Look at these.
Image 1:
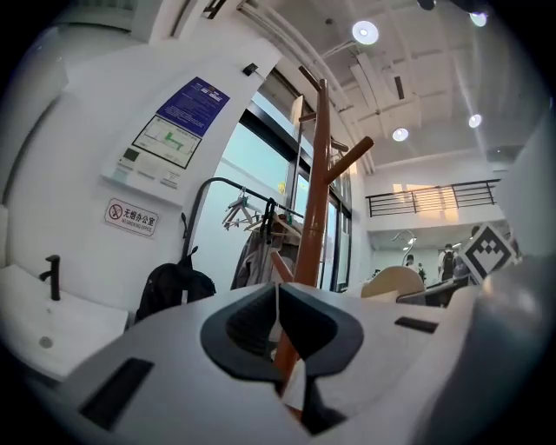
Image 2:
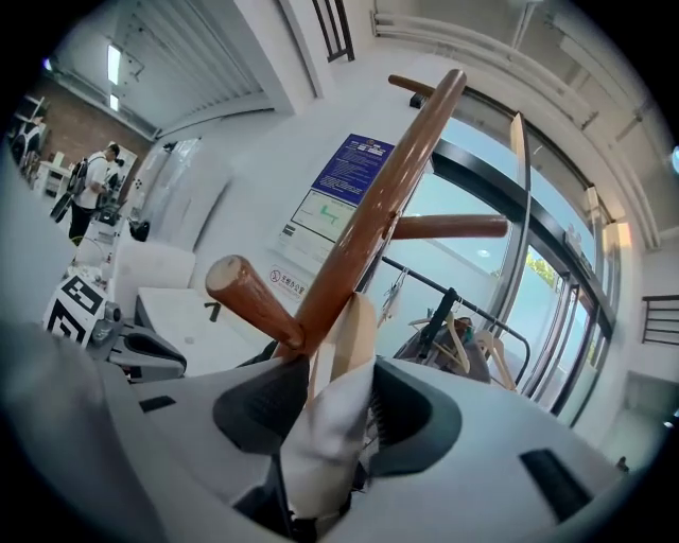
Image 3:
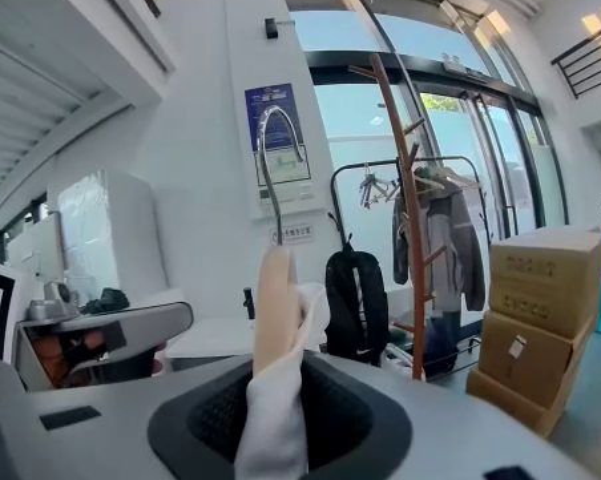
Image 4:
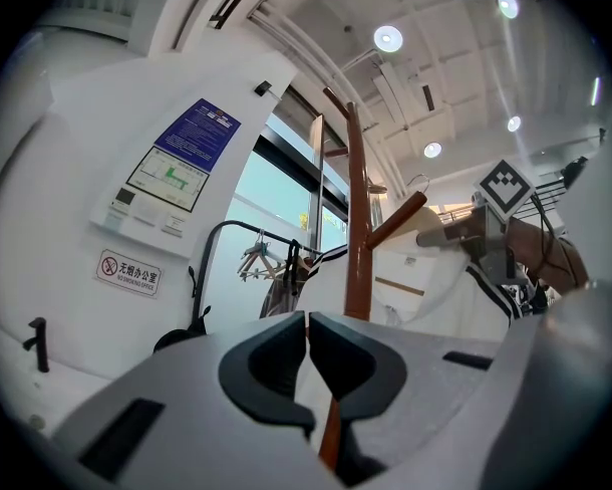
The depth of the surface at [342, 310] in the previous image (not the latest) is 0.93 meters.
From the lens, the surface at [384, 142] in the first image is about 3.83 meters away.
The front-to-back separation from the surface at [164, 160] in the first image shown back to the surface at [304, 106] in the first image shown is 1.73 meters.
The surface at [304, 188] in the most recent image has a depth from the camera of 1.78 meters.
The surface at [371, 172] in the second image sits 0.75 meters from the camera.
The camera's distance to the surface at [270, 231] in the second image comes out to 0.84 meters.
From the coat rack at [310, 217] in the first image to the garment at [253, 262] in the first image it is 0.80 meters.
